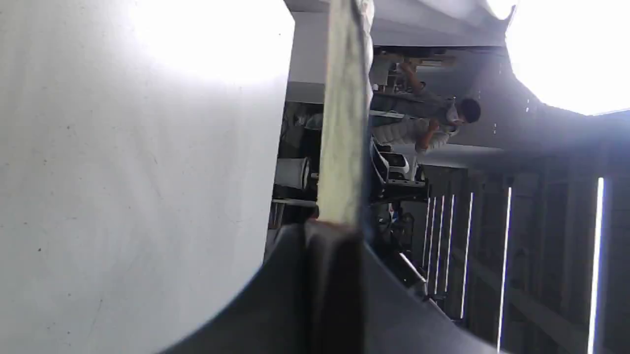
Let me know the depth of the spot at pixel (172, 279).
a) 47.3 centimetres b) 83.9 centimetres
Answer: a)
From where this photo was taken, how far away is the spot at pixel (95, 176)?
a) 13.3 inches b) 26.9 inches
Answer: a)
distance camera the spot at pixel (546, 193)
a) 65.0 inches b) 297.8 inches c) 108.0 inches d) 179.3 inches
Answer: d)
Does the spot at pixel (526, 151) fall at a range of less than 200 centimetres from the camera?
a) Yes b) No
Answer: b)
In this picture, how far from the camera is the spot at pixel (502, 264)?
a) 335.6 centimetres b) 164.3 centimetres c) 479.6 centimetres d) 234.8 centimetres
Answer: c)
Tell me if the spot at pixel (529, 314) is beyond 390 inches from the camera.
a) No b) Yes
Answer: a)
